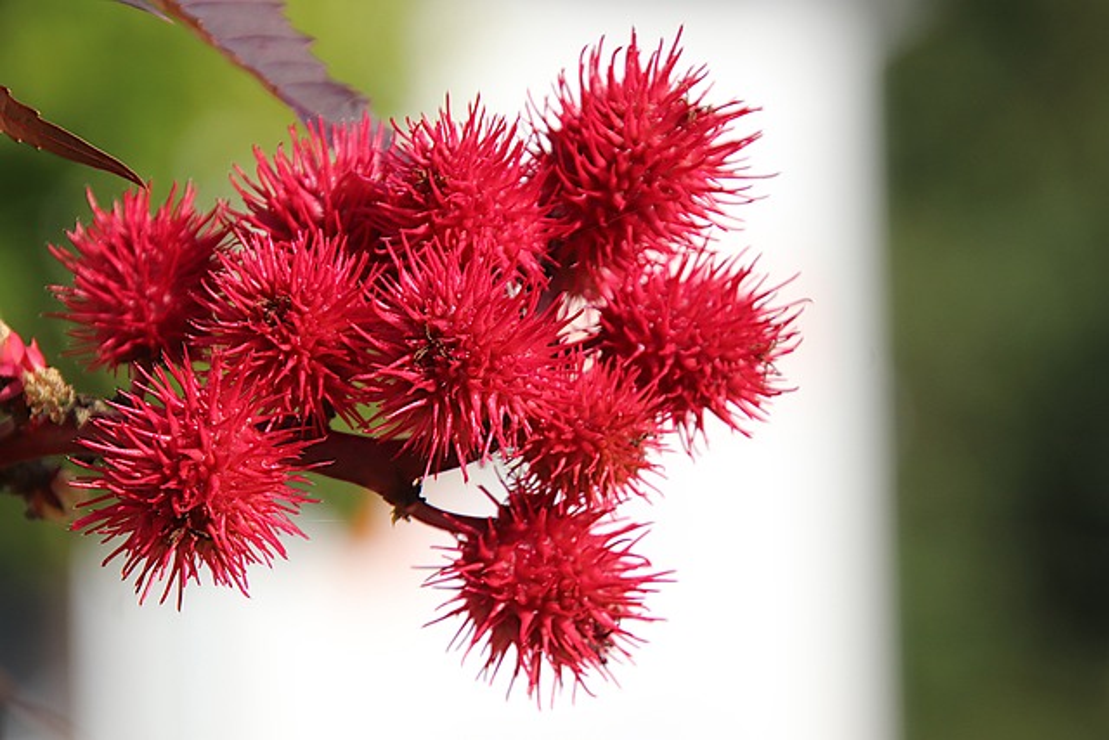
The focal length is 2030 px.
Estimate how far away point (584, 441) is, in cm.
23.2
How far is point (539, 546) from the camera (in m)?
0.235
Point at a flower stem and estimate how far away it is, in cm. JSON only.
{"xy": [385, 477], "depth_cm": 24.0}
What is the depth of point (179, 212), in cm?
25.1
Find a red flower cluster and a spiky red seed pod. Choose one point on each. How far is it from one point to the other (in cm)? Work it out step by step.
Red flower cluster: pixel (439, 344), depth ≈ 22.9 cm
Spiky red seed pod: pixel (635, 165), depth ≈ 24.1 cm
Offset across the image ≈ 3.1 cm
Depth offset = 24.1 - 22.9 = 1.2 cm
Straight-line distance = √(offset across the image² + depth offset²) = √(3.1² + 1.2²) = 3.3 cm
